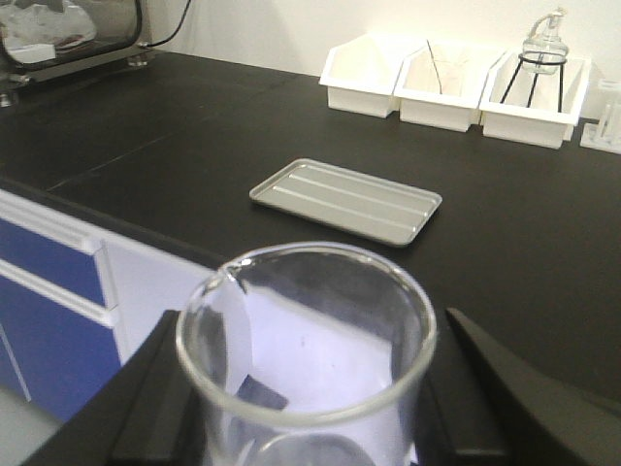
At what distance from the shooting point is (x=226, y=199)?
68.0 centimetres

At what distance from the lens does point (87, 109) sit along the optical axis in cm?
99.5

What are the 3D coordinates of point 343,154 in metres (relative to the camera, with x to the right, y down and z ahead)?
(0.057, -0.107, 0.813)

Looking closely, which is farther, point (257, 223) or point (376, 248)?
point (257, 223)

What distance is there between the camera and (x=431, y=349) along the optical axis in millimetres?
99

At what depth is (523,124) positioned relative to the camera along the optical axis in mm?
847

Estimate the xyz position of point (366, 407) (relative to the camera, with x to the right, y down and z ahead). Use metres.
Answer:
(0.010, 0.034, 0.086)

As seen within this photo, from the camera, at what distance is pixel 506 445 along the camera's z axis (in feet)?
0.256

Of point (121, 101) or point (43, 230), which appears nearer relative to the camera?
point (43, 230)

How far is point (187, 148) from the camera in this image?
2.736 feet

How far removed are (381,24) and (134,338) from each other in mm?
847

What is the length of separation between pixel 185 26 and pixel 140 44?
0.166 metres

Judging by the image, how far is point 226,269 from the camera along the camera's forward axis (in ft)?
0.398

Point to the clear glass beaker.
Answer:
(308, 341)

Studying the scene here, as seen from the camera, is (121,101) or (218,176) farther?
(121,101)

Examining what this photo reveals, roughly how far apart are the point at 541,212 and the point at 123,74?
1.039 meters

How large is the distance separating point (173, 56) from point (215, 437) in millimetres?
1462

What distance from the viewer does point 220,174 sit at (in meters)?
0.747
